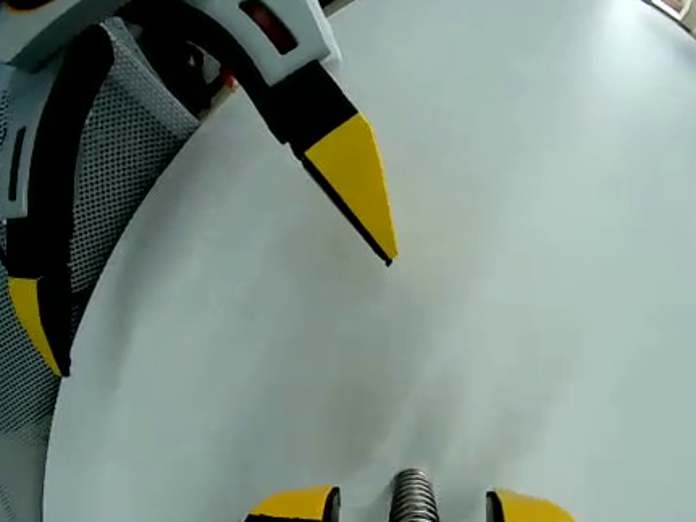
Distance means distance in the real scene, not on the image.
<question>Distance from the spot at (x=404, y=496) to the spot at (x=580, y=517)? No need to be exact.</question>
<answer>10 cm</answer>
<question>Give me the direct distance from the spot at (x=469, y=372) to the spot at (x=254, y=291). No need to be exact.</question>
<answer>11 cm</answer>
<question>Estimate the distance between the camera and the spot at (x=404, y=496). No need to be exact.</question>
<answer>9 cm</answer>
<question>does the spot at (x=688, y=409) exceed 7 cm in distance from the camera</question>
<answer>yes</answer>
<question>Where along the depth axis is the spring at (x=414, y=517), counting from the camera? No need to be exact.</question>
<answer>8 cm</answer>
<question>how far the spring at (x=414, y=517) from the spot at (x=331, y=256)
No need to be exact.</question>
<answer>12 cm</answer>
